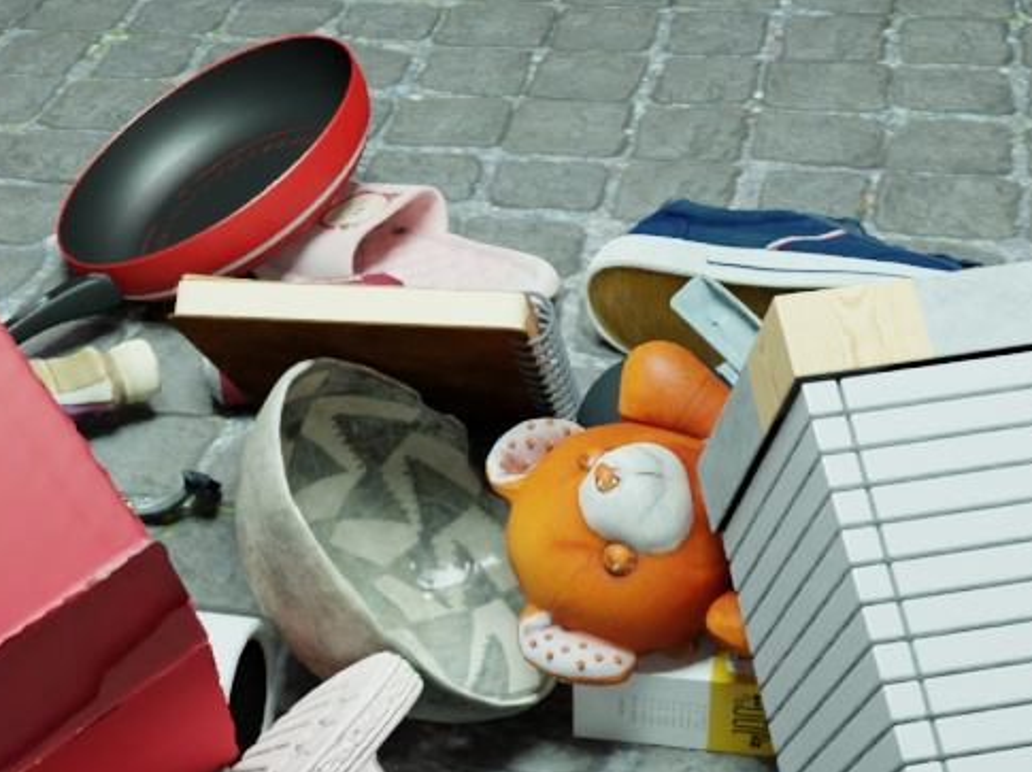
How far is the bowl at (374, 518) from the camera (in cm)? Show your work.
Edge pixels: (410, 388), (413, 718)
Physical size across the view ~ 14.5 cm
Size in the image = sqrt((413 - 410)**2 + (718 - 388)**2) = 330 px
Focal length ~ 1950 px
Depth = focal length * physical size / size in the image = 1950 * 14.5 / 330 = 85.7 cm
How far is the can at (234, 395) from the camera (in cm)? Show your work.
Edge pixels: (213, 399), (398, 279)
Physical size across the view ~ 12.1 cm
Size in the image = sqrt((398 - 213)**2 + (399 - 279)**2) = 221 px
Depth = focal length * physical size / size in the image = 1950 * 12.1 / 221 = 106.8 cm
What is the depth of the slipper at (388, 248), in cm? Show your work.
Edge pixels: (258, 267), (561, 285)
Physical size across the view ~ 17.8 cm
Size in the image = sqrt((561 - 258)**2 + (285 - 267)**2) = 304 px
Depth = focal length * physical size / size in the image = 1950 * 17.8 / 304 = 114.2 cm
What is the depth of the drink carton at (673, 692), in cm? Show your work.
Edge pixels: (571, 691), (764, 709)
Physical size across the view ~ 8.4 cm
Size in the image = sqrt((764 - 571)**2 + (709 - 691)**2) = 194 px
Depth = focal length * physical size / size in the image = 1950 * 8.4 / 194 = 84.4 cm
